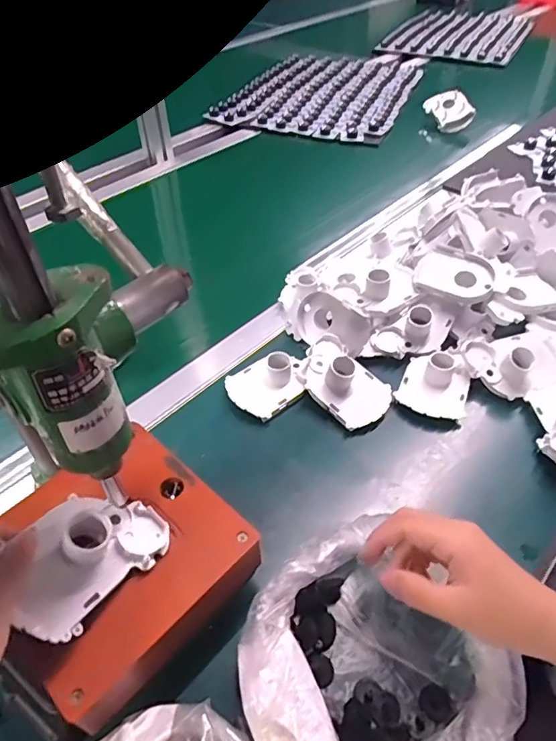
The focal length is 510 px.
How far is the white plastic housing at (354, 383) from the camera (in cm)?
52.6
